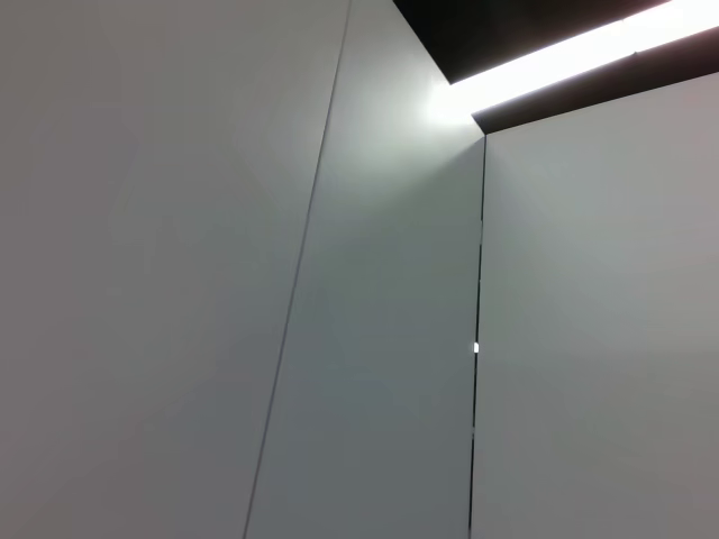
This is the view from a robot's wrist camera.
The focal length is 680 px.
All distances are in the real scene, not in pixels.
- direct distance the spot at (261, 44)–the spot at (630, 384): 58 cm
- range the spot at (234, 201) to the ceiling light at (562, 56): 245 cm
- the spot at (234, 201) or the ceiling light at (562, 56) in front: The spot at (234, 201)
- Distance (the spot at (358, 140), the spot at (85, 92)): 37 cm
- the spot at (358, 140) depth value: 80 cm
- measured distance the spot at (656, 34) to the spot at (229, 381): 252 cm
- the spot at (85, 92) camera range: 49 cm
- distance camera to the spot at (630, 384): 83 cm
